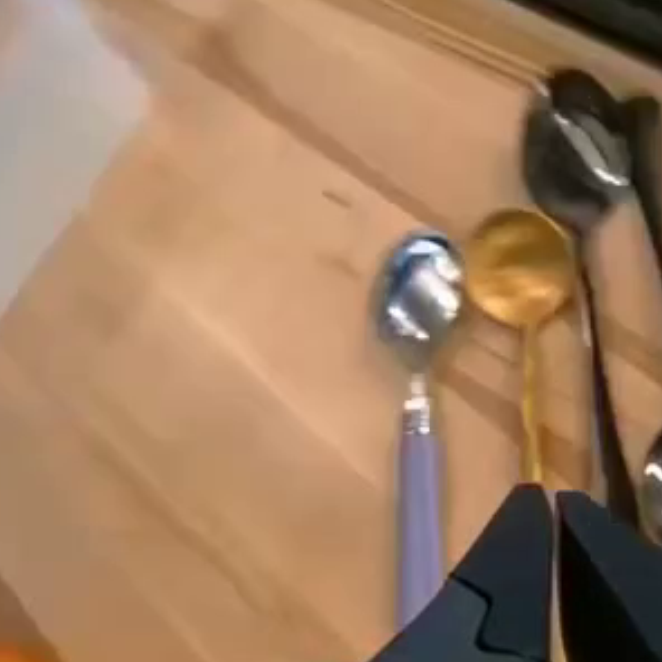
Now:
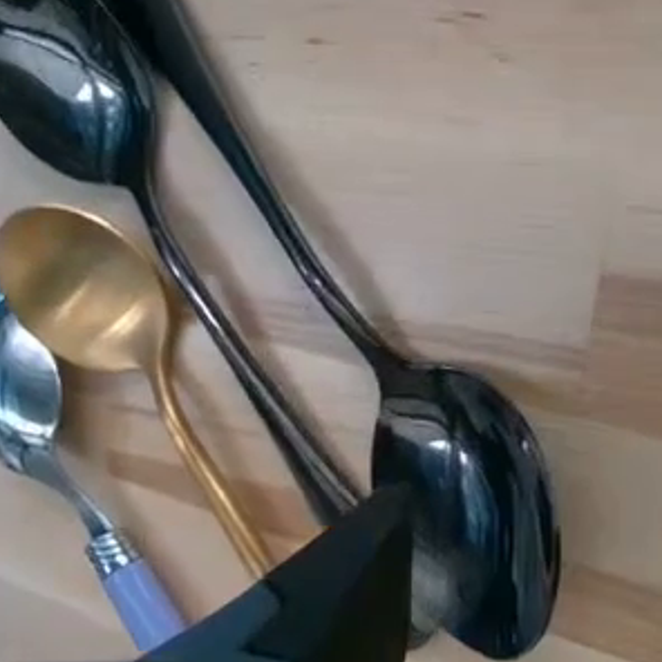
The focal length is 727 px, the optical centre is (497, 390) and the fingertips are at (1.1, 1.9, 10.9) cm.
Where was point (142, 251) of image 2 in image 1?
[571, 267]
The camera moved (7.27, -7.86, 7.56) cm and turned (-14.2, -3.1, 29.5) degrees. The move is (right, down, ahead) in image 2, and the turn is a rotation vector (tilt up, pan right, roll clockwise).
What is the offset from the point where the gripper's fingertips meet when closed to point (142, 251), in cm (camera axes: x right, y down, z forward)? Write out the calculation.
Same point in image 1: (571, 267)
Lens distortion: small
Without the rotation = (571, 267) rotated by (14.2, 3.1, -29.5) degrees = (492, 43)
Parallax in x = 492 - 142 = 350 px
Pixels from centre = 492 - 497 = -5 px
Depth = (focal length * move right - pixels from centre * move ahead) / parallax = (727 * 7.27 - (-5) * 7.56) / 350 = (5285.29 - (-37.8)) / 350 = 5323.09 / 350 = 15.2 cm
Right of the camera = (x - centre x) * depth / focal length = (142 - 497) * 15.2 / 727 = -7.4 cm
Down from the camera = (y - centre y) * depth / focal length = (251 - 390) * 15.2 / 727 = -2.9 cm
Offset = (right, down, depth) - fingertips = (-7.4, -2.9, 15.2) - (1.1, 1.9, 10.9) = (-8.5, -4.8, 4.3) cm
Between the fingers? no
